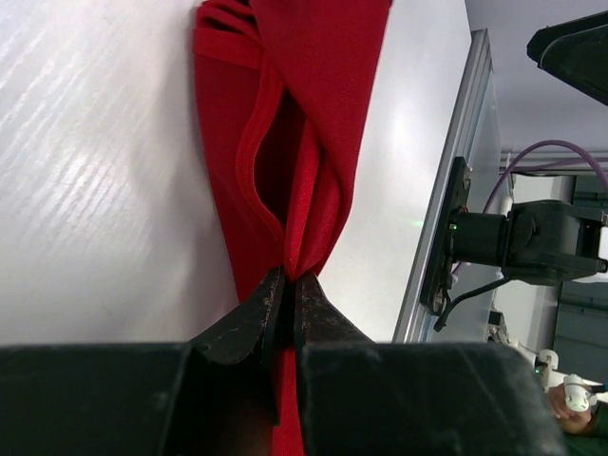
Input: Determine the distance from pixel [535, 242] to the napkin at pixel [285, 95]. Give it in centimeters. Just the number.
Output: 35.7
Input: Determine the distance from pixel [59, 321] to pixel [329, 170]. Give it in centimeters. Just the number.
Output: 10.0
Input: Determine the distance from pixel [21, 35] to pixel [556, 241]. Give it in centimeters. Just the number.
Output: 43.2
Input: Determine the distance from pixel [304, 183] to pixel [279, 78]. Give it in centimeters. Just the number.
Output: 3.5
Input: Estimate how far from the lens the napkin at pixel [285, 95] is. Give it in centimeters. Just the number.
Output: 12.8
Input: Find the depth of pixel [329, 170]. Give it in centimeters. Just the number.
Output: 12.6
